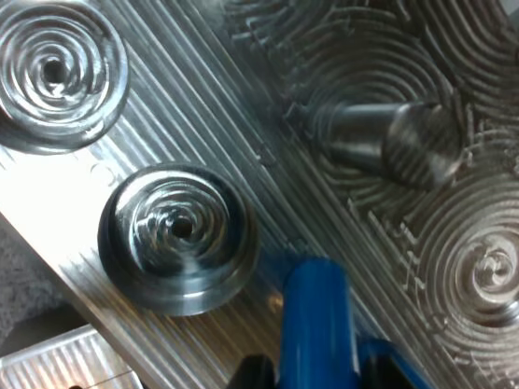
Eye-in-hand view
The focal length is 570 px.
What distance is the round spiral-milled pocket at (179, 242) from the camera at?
0.152 m or so.
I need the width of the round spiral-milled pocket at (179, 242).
0.040 m, roughly.
